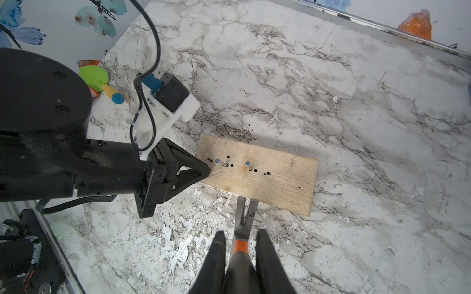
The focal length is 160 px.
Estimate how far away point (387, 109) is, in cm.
28.1
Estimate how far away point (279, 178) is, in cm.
25.1
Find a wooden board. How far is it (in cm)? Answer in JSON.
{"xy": [283, 189], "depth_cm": 24.6}
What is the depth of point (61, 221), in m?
0.369
